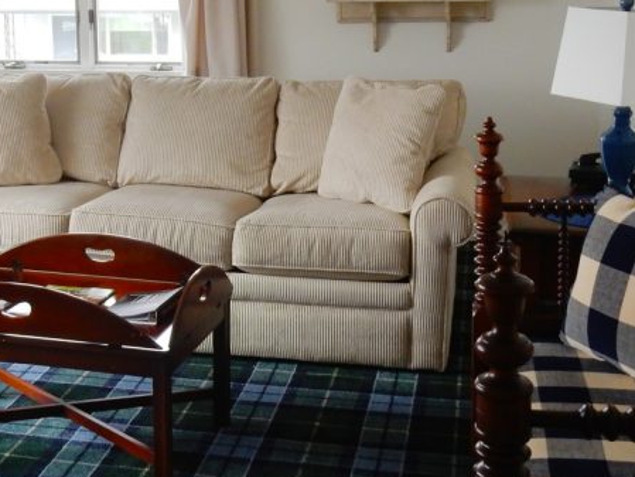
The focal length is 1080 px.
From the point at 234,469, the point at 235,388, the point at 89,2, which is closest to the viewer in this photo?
the point at 234,469

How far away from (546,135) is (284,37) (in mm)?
1441

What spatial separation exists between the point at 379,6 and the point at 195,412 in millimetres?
2832

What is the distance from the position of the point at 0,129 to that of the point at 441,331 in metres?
1.97

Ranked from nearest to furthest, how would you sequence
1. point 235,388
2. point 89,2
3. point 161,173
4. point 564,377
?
point 564,377 < point 235,388 < point 161,173 < point 89,2

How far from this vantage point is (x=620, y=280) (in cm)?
257

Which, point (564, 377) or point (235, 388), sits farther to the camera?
point (235, 388)

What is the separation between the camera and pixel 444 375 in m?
3.74

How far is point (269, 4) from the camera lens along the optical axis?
5639mm

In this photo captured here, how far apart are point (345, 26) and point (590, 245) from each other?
3.17 m

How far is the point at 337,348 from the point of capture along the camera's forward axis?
3.80 meters

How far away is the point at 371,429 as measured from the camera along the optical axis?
334cm

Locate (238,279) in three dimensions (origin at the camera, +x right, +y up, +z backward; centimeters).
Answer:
(-28, -14, -383)

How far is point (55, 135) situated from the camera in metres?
4.54

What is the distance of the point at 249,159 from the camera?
4.30 meters

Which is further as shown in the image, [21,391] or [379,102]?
[379,102]

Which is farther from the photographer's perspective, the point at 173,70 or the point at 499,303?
the point at 173,70

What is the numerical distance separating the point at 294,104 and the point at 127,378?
133 centimetres

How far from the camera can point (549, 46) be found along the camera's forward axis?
553 centimetres

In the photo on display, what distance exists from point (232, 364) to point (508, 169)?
239 cm

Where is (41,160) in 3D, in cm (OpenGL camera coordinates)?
(-114, 32, -440)

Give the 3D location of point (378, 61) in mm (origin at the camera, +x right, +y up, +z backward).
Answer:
(316, 924, -5635)

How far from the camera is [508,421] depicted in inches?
58.9
